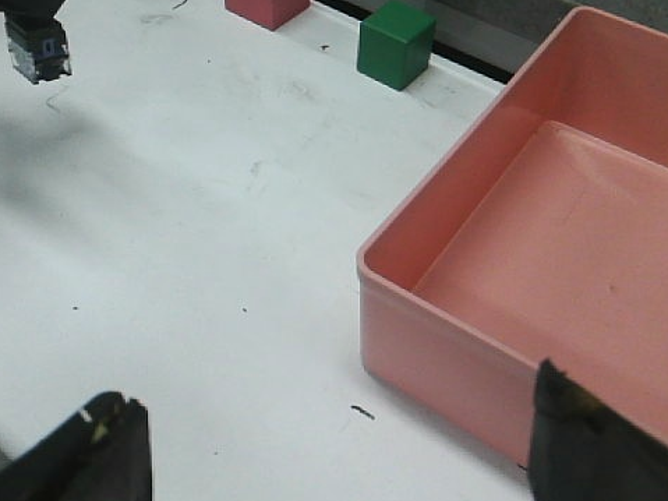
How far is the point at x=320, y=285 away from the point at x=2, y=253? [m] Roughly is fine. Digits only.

0.22

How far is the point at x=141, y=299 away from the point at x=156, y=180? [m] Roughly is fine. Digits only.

0.11

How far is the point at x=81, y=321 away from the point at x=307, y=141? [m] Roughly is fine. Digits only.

0.23

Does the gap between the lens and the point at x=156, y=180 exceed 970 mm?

No.

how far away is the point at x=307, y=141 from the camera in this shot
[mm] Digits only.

562

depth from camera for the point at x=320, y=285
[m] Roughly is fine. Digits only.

0.47

